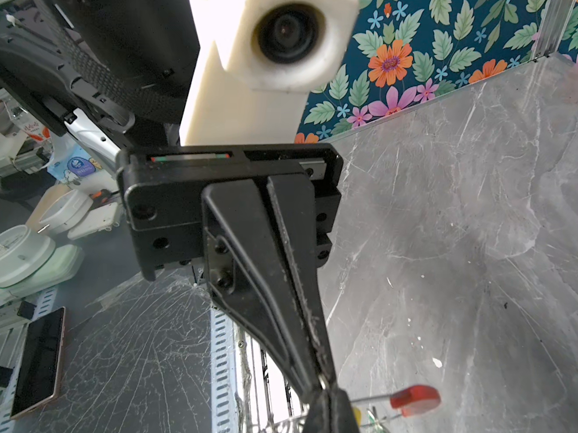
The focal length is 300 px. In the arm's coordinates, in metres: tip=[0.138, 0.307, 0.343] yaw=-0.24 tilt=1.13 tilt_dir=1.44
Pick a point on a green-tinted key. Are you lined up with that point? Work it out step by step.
Green-tinted key: at (377, 427)
Going straight down, the gripper lands at: (326, 405)
Offset right in the image ≈ -0.009 m (as if seen from straight overhead; perspective puts the point's pixel right of the landing spot)
Offset up in the image ≈ 0.028 m (as if seen from straight overhead; perspective puts the point's pixel below the landing spot)
Image right, in the arm's axes = (cos(yaw), sin(yaw)) = (cos(-0.24), sin(-0.24)) = (0.971, -0.238)
Image up, in the arm's axes = (-sin(yaw), cos(yaw)) = (0.238, 0.971)
Move = offset right × image right + offset up × image up = -0.009 × (0.971, -0.238) + 0.028 × (0.238, 0.971) = (-0.002, 0.029) m
New position = tip + move = (0.138, 0.307) + (-0.002, 0.029) = (0.136, 0.336) m
Length of the move = √((-0.002)² + 0.029²) = 0.029 m
Lined up (within 0.02 m)? 0.029 ≥ 0.02, so no
